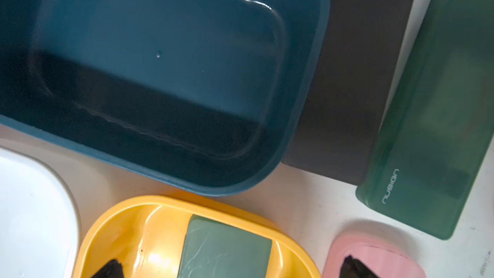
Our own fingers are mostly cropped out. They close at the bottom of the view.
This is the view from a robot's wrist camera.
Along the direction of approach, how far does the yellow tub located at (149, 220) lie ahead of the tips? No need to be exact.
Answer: Roughly 94 millimeters ahead of the tips.
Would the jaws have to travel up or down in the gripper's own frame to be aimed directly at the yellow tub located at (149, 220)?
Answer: Go down.
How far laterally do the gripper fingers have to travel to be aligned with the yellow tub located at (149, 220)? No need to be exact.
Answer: 75 millimeters left, more or less.
